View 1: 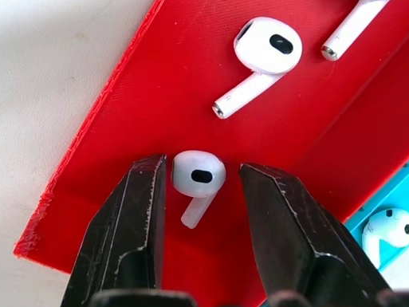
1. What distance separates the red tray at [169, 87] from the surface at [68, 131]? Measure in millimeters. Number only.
35
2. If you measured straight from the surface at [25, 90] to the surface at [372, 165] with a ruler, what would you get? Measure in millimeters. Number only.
101
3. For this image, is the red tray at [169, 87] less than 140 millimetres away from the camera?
yes
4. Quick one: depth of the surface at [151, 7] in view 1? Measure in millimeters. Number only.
86
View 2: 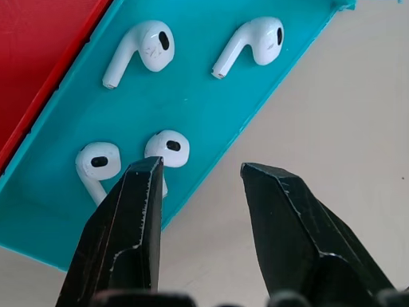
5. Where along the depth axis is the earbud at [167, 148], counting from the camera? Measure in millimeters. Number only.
128
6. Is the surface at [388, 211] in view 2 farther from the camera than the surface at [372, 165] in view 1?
yes
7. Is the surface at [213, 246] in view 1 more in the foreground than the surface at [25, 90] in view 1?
no
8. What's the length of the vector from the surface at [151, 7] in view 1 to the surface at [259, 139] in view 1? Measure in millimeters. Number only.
53
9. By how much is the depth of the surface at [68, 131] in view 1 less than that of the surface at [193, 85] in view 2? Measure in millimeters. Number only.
32
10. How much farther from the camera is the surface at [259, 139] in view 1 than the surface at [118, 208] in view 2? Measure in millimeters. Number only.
38
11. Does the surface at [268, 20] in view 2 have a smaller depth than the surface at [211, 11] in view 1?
no
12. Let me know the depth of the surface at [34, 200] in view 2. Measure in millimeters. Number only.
123
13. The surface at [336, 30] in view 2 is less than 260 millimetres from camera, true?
yes
